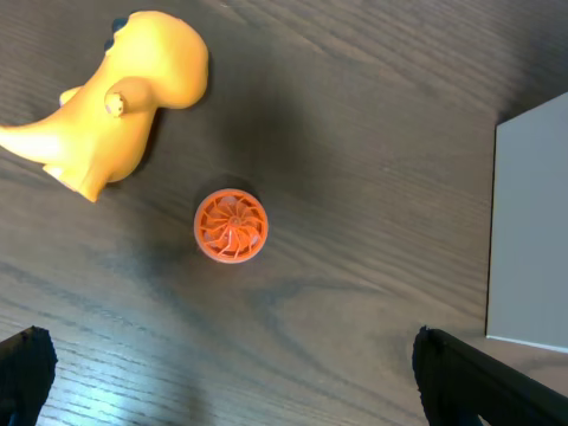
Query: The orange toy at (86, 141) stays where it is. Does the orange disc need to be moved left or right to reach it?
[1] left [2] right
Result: 1
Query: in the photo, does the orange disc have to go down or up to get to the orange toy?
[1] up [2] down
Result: 1
